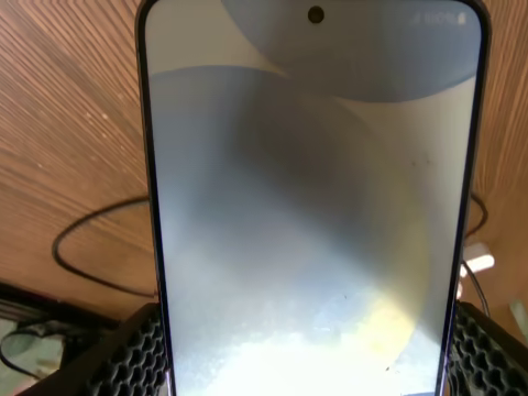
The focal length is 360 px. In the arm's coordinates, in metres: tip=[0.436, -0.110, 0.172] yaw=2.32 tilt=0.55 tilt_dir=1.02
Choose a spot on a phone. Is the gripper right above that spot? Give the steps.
Phone: pixel (310, 97)
Spot straight below the gripper: (292, 325)
Gap right in the picture ≈ 0.008 m
Gap up in the picture ≈ 0.054 m
Picture right, in the arm's axes = (cos(yaw), sin(yaw)) = (cos(2.32), sin(2.32)) = (-0.681, 0.732)
Picture up, in the arm's axes = (-sin(yaw), cos(yaw)) = (-0.732, -0.681)
Move = gap right × picture right + gap up × picture up = 0.008 × (-0.681, 0.732) + 0.054 × (-0.732, -0.681) = (-0.045, -0.031) m
New position = tip + move = (0.436, -0.110) + (-0.045, -0.031) = (0.391, -0.141) m
Length of the move = √((-0.045)² + (-0.031)²) = 0.055 m
Lined up (within 0.02 m)? 0.055 ≥ 0.02, so no
